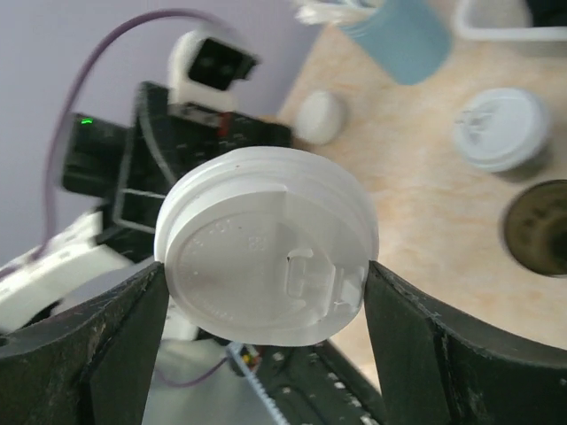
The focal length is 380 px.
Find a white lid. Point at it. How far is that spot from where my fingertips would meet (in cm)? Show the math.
Where the fingertips would meet: pixel (267, 268), depth ≈ 14.9 cm
White lid: pixel (502, 128), depth ≈ 38.1 cm
Ahead = object depth - fingertip depth = 38.1 - 14.9 = 23.2 cm
Right of the fingertips ≈ 23.0 cm
Down from the fingertips ≈ -10.7 cm
Total distance = √(ahead² + right² + down²) = √(23.2² + 23.0² + (-10.7)²) = 34.4 cm
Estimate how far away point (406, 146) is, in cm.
57.9
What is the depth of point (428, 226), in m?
0.52
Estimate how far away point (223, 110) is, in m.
0.32
